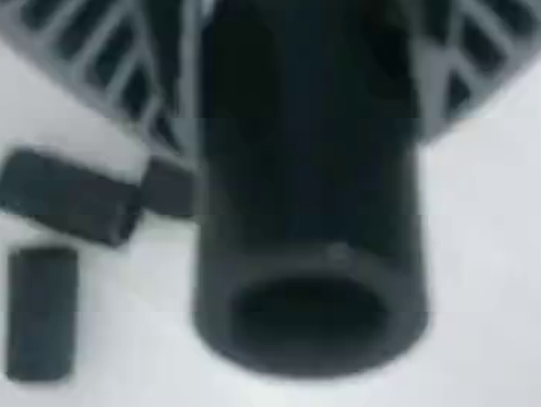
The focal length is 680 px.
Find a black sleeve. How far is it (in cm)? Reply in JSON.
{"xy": [310, 171], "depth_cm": 10.3}
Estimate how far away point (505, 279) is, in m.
0.34
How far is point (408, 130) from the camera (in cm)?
11.5
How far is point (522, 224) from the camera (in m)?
0.34
